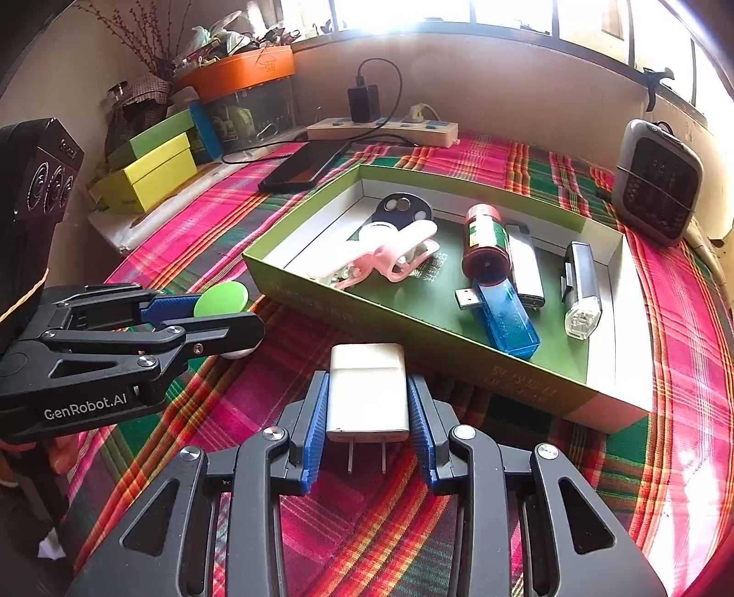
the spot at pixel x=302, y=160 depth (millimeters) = 336
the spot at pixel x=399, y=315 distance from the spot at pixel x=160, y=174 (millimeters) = 522
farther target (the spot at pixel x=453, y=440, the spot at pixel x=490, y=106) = spot at pixel x=490, y=106
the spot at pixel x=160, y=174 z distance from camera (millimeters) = 371
